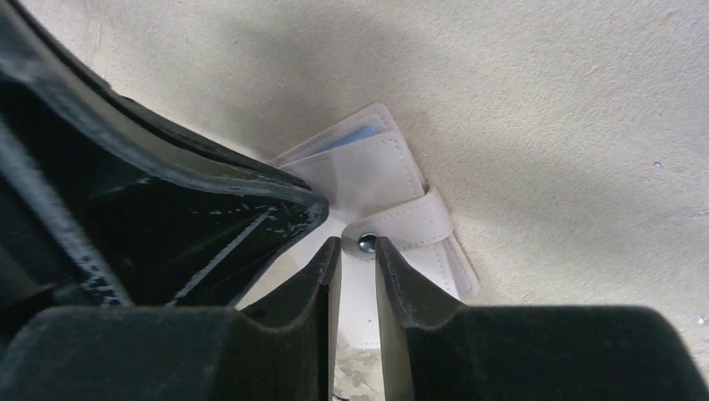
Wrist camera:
Say the depth of point (104, 123). I need it in centimetres. Digits only. 6.2
For this image, is point (371, 258) less than 7cm away from the camera? no
Please tell me the depth of point (293, 143) as seen from the camera. I need it in centimetres. Digits only. 17.1
Report the depth value at point (231, 63). I need it in centimetres. Digits only. 16.0
Point (209, 353) closer than point (633, 184)? yes
Camera-to-point (661, 204) range? I need it in centimetres. Digits only. 14.0
Tell me the distance between point (371, 258) and point (633, 184). I need it in centimetres. Digits only. 10.8
